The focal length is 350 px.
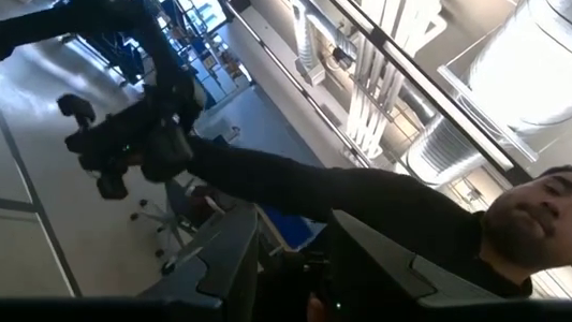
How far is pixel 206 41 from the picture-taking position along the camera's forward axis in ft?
18.033

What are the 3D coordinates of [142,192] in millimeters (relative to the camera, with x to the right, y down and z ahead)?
(-1456, 320, 3433)

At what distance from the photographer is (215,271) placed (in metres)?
0.066

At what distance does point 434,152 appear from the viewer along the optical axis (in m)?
3.260

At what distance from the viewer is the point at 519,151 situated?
249.3cm

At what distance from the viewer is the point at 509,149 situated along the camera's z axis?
2.512 meters

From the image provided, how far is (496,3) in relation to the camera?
7.930 ft

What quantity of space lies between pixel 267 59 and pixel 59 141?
3.484m

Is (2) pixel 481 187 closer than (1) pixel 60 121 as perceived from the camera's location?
No

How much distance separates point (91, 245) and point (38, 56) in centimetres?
246.6

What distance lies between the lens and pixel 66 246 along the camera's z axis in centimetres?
202.0

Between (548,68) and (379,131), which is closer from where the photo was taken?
(548,68)

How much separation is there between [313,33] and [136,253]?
10.656 ft

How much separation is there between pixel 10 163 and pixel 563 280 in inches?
186.63

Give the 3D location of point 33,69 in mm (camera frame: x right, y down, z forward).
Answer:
(-2440, -889, 3194)

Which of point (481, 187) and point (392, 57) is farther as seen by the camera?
point (481, 187)

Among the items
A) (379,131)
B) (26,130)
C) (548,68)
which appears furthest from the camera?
(379,131)

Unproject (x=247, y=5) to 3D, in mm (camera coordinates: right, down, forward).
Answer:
(-621, -2475, 5494)

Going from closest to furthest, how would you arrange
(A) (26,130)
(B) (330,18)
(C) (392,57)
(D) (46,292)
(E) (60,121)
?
1. (D) (46,292)
2. (C) (392,57)
3. (A) (26,130)
4. (E) (60,121)
5. (B) (330,18)

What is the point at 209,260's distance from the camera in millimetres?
70

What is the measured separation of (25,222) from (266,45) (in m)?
4.234

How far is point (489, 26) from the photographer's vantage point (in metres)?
2.563

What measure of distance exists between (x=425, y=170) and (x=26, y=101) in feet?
12.117
